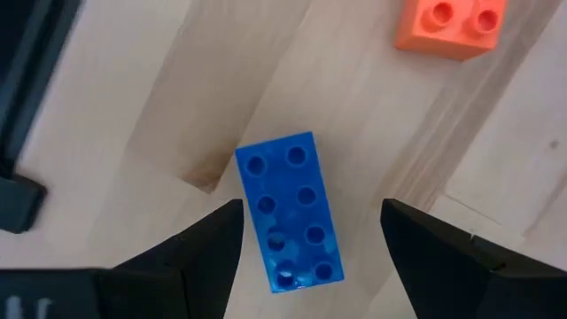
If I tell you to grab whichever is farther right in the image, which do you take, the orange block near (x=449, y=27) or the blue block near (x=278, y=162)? the orange block
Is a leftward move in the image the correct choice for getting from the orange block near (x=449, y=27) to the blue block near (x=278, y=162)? yes
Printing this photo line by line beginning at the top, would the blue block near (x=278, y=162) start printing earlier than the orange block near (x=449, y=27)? no
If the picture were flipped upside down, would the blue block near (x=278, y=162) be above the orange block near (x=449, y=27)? yes
